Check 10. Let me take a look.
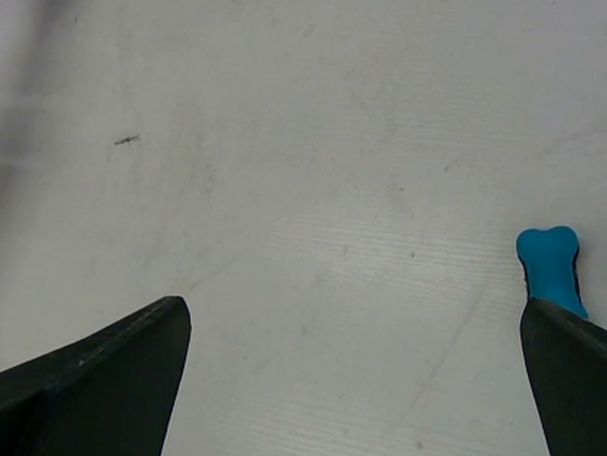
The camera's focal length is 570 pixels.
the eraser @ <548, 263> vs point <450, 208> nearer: The eraser @ <548, 263>.
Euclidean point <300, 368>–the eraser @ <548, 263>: 19.5 cm.
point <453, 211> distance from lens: 40.4 cm.
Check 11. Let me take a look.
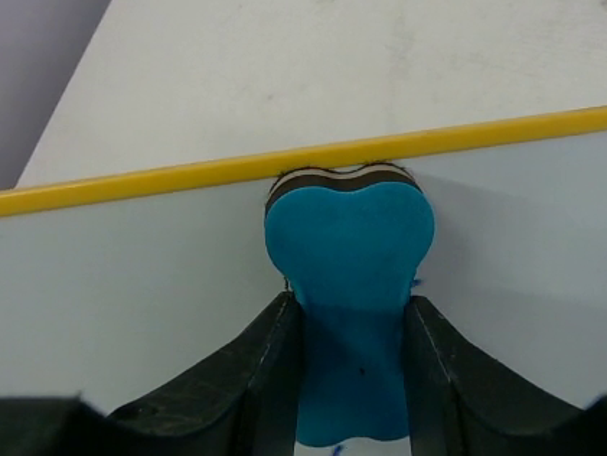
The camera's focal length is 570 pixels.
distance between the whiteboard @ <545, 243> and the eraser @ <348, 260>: 5.9 cm.
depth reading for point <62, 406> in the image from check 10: 9.1 cm.
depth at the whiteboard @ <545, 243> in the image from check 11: 15.0 cm.
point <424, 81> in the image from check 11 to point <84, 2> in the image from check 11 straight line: 45.1 cm.
